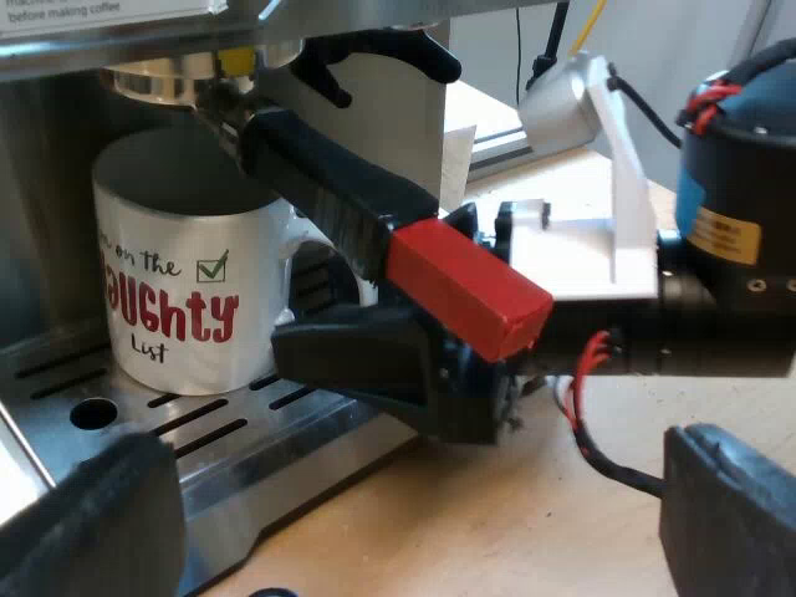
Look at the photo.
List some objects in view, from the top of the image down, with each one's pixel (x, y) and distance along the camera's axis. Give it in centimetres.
white mug: [197, 254]; 29.5 cm
silver espresso machine: [251, 458]; 32.1 cm

